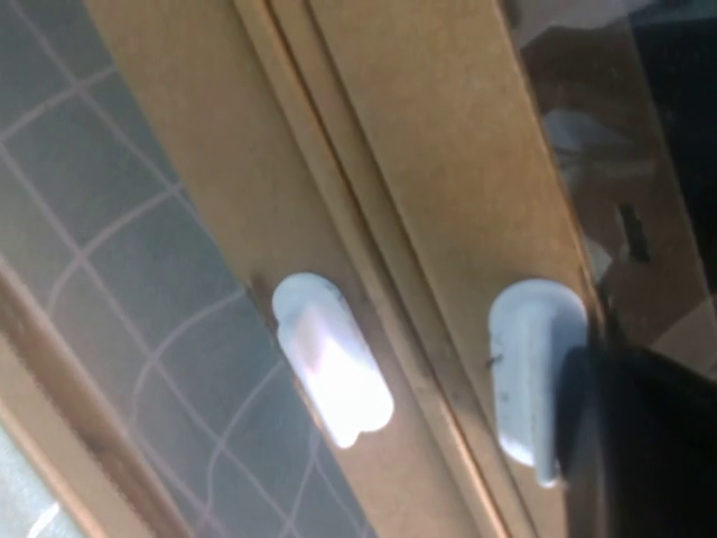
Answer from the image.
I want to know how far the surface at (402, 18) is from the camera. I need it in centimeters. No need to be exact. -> approx. 9 cm
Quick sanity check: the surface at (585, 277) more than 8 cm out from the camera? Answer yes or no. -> yes
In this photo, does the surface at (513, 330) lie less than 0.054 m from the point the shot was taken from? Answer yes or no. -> no
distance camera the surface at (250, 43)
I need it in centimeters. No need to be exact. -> approx. 11 cm
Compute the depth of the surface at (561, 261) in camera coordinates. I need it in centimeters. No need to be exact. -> approx. 10 cm
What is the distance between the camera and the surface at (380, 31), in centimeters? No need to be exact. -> approx. 10 cm
